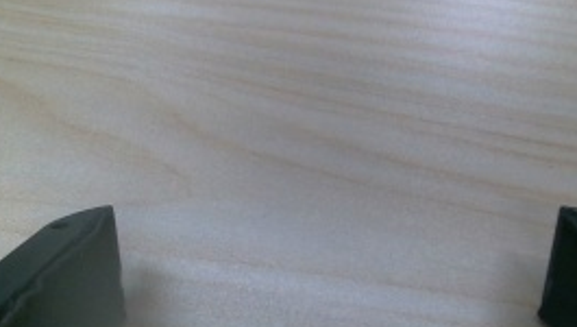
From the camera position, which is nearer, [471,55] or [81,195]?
[81,195]

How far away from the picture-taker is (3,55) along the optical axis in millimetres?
133

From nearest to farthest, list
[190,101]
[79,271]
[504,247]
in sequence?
[79,271] < [504,247] < [190,101]

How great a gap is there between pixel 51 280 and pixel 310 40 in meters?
0.096

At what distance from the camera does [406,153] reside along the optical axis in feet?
0.379

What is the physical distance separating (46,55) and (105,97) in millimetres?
24

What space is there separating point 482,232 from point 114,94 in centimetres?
9.7

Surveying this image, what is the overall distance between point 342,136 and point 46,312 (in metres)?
0.078

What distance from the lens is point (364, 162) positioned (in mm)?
114

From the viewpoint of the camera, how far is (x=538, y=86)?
127mm

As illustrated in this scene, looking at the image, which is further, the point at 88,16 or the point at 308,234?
the point at 88,16

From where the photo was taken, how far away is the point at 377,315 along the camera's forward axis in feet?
0.311

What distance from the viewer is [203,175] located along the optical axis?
0.369 feet

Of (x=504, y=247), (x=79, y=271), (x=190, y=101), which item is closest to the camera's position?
(x=79, y=271)

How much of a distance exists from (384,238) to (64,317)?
66 millimetres

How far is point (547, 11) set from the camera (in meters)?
0.142

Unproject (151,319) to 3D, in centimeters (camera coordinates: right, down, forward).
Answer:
(-2.8, 3.2, 9.4)

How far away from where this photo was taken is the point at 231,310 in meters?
0.095

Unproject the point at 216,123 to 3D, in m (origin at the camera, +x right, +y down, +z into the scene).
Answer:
(-0.018, -0.010, 0.121)

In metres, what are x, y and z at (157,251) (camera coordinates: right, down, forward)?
(-0.029, 0.019, 0.102)

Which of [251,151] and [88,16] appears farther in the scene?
[88,16]

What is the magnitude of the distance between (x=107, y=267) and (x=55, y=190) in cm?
4.2

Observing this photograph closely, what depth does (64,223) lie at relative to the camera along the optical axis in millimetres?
76
